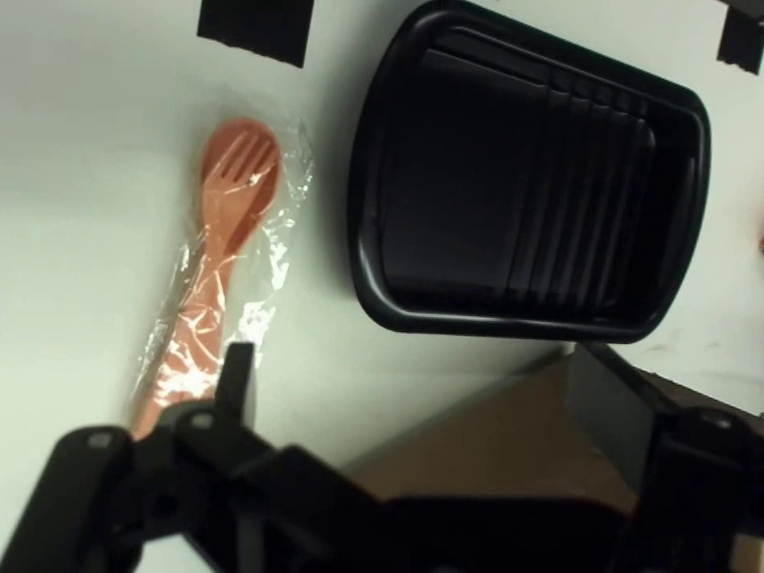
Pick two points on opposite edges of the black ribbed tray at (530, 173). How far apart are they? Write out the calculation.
Real size ≈ 15.4 cm
Opposite edges: (510, 336), (545, 34)
Apparent size = √((545 - 510)² + (336 - 34)²) = 304 px
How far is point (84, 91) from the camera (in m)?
0.23
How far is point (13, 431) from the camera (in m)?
0.24
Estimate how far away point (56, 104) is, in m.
0.23
